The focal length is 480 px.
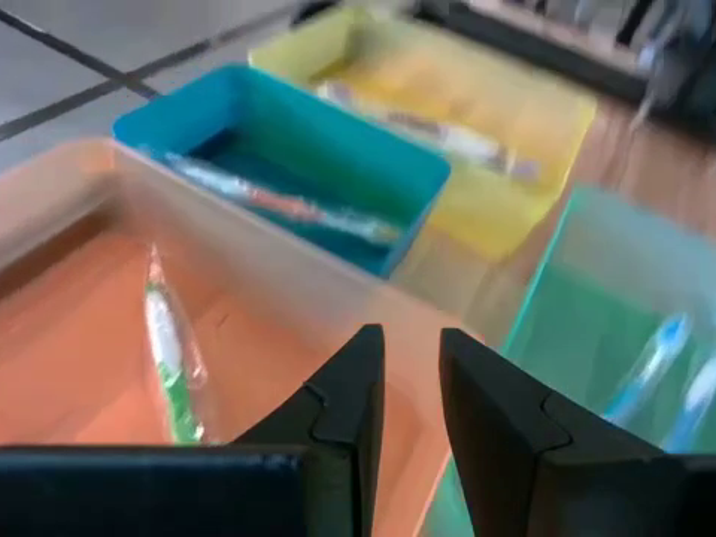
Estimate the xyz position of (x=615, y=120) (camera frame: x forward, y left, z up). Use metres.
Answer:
(0.579, -0.313, 0.181)

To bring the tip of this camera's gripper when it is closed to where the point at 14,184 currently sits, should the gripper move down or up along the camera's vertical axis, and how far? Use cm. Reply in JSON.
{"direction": "up", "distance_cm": 6.5}

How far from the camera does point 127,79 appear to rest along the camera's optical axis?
215.5 cm

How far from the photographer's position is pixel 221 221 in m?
0.275

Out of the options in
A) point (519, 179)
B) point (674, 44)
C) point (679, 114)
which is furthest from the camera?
point (674, 44)

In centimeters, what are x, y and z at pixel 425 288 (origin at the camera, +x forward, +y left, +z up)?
(34.2, -4.8, -1.4)

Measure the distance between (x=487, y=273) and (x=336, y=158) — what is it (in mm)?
144

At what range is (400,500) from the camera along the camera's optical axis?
0.242 metres

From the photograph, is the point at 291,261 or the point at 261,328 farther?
the point at 261,328

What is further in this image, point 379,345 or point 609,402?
point 609,402

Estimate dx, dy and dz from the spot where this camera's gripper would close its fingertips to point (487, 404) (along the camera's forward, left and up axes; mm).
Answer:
(-36, -7, -1)

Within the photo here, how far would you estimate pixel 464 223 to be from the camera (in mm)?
369

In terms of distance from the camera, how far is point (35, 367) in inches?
10.01

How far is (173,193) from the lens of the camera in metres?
0.282

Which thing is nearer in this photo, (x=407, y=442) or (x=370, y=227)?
(x=407, y=442)

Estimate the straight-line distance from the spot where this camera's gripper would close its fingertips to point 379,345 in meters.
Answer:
0.018

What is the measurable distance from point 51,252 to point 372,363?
28.3 cm

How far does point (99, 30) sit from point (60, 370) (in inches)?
108.02

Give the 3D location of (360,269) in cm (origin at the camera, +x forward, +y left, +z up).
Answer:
(33.7, -0.2, -0.1)

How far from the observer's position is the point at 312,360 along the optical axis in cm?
28.6

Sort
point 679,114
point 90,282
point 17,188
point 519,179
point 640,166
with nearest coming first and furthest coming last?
point 17,188 → point 90,282 → point 519,179 → point 640,166 → point 679,114

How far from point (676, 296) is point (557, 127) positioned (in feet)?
0.672

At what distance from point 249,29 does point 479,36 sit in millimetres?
2449

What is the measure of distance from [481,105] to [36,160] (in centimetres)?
40.4

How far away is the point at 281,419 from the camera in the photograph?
0.066 meters

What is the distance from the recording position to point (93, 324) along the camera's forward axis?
0.277m

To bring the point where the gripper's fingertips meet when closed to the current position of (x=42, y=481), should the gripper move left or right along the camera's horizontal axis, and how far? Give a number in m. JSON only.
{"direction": "left", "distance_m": 0.035}
